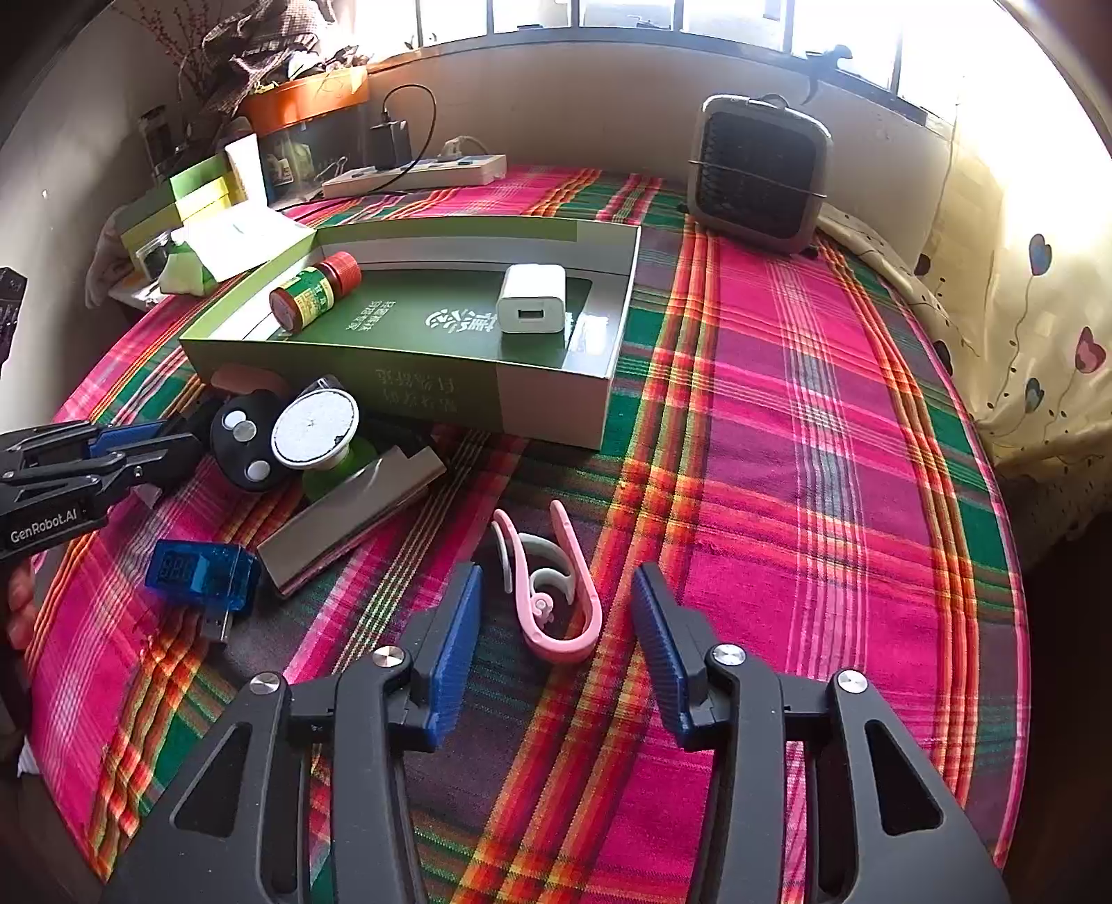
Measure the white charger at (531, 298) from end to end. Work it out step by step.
Real size ≈ 3.2 cm
Opposite edges: (498, 298), (565, 298)
Size in pixels = 565 - 498 = 67 px
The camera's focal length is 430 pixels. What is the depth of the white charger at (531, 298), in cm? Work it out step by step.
Depth = focal length · real size / size in pixels = 430 · 3.2 / 67 = 20.5 cm
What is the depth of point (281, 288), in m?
0.196
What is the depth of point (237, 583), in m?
0.115
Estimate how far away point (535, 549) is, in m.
0.132
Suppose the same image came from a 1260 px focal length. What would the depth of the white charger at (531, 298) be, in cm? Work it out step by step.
Depth = focal length · real size / size in pixels = 1260 · 3.2 / 67 = 60.2 cm
